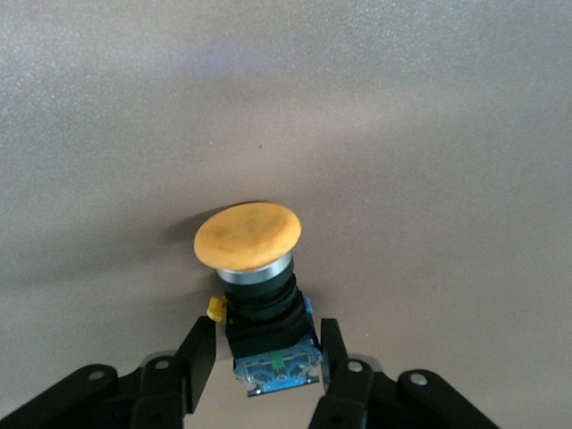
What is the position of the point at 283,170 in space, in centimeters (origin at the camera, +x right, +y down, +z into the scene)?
(-0.2, -1.9, 13.5)

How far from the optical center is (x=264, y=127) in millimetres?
127

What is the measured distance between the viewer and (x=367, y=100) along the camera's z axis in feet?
0.419

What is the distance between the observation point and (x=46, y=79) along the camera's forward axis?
0.112 metres

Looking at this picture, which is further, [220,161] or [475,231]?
[475,231]

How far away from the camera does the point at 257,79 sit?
0.120 m

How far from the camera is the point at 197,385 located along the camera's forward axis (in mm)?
131

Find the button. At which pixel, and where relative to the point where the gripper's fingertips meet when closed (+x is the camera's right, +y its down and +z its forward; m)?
(254,268), offset (-0.001, -0.045, -0.048)

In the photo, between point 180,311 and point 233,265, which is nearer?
point 233,265

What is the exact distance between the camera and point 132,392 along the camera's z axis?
10.7cm

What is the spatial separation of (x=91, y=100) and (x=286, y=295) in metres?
0.096

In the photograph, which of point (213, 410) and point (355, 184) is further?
point (213, 410)

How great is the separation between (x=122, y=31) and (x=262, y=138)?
56 millimetres

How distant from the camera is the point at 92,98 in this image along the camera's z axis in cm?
11.6

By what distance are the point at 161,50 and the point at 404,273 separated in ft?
0.447

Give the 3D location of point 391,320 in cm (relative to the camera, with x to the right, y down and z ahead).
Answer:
(5.2, 5.2, 17.5)

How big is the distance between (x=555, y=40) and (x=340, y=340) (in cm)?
13.9

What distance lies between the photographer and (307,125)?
0.129 m
